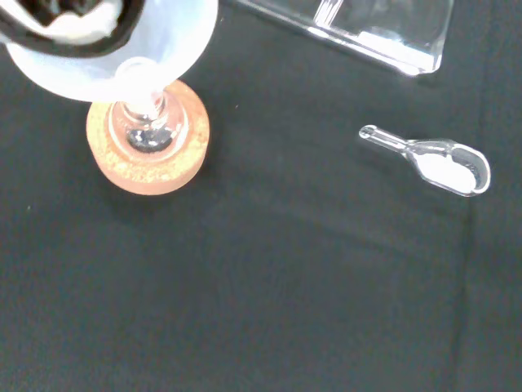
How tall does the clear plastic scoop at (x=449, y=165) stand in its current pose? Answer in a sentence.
Its top is 1.8 centimetres up.
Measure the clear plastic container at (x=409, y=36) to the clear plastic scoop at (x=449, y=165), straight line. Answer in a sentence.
It comes to 12.1 centimetres.
